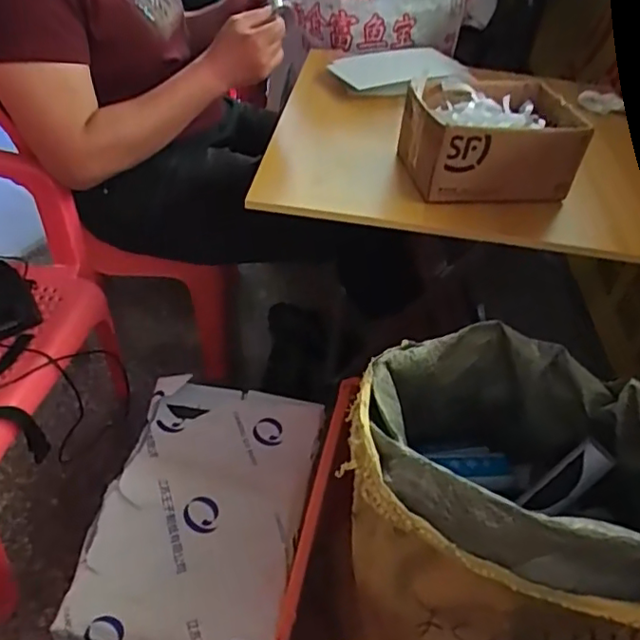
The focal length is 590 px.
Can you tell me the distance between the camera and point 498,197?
0.795 m

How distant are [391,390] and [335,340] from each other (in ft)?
2.088

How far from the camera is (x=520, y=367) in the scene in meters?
0.661

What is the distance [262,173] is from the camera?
2.903 ft

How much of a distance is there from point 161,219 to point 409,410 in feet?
1.714

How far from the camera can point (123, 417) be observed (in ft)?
3.664

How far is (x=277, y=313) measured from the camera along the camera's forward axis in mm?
1389

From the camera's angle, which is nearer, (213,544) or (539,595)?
(539,595)

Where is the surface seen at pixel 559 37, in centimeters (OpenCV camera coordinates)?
(60.8, -71.6, 149.5)

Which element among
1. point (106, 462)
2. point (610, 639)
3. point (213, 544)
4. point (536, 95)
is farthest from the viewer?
point (106, 462)

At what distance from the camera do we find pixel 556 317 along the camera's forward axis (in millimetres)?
1155

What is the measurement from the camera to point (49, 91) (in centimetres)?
79.8

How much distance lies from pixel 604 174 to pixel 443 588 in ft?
2.832

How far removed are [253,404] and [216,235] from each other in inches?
11.34

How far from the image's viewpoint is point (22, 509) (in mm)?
1033

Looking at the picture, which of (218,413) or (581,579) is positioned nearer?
(581,579)

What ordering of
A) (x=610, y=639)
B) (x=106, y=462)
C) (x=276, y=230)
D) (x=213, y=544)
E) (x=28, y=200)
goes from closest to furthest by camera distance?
(x=610, y=639)
(x=213, y=544)
(x=276, y=230)
(x=106, y=462)
(x=28, y=200)

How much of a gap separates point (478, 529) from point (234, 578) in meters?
0.372

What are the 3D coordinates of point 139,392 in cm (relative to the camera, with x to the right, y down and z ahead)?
(-36.7, 14.8, 119.8)

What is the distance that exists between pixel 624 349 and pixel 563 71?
2.438ft

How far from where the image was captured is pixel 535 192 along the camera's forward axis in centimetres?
79.5

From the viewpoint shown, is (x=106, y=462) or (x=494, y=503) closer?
(x=494, y=503)

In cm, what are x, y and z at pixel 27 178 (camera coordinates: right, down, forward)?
(-42.0, -20.2, 84.5)
